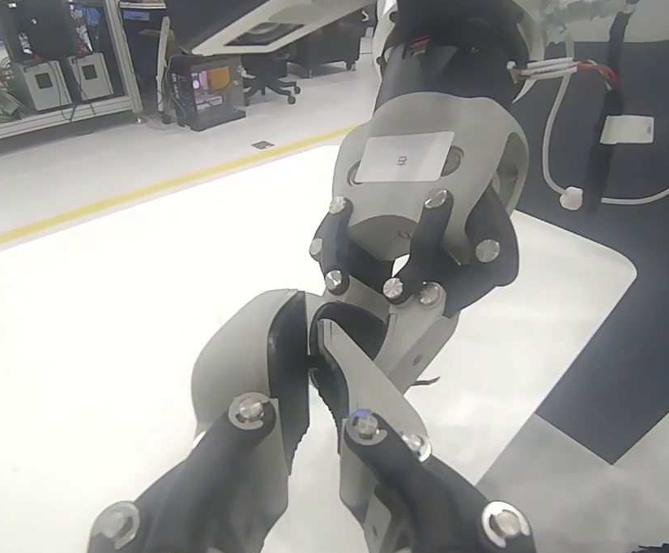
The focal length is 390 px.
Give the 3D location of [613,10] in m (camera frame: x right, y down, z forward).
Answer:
(0.109, -0.104, 0.161)

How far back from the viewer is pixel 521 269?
1.686ft

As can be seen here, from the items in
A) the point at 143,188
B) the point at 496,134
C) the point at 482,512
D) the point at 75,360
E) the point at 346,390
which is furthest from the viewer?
the point at 143,188

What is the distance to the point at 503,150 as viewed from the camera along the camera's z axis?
0.151m

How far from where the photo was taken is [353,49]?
15.389 ft

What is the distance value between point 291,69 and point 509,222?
15.704 ft

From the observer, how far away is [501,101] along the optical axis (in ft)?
0.542

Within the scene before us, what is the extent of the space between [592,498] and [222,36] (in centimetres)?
132.5

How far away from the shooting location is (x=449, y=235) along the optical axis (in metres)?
0.143

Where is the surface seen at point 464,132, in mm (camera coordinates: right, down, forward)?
(46, -51, 148)

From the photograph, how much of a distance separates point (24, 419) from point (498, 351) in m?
0.447

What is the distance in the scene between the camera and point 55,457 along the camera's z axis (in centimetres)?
27.7

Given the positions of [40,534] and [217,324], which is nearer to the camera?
[40,534]

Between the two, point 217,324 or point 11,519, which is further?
point 217,324

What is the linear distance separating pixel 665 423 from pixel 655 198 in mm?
907

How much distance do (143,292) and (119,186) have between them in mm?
2195

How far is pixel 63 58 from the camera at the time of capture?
265.3 centimetres

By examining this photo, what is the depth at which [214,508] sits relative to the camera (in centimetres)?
6.4

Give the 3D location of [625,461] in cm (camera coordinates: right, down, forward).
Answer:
(85.7, 53.4, 108.2)

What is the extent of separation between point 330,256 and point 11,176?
9.982ft

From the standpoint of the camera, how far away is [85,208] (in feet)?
6.800

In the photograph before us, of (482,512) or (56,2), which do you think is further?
(56,2)

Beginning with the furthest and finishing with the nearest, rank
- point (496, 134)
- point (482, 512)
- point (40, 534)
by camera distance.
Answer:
1. point (40, 534)
2. point (496, 134)
3. point (482, 512)
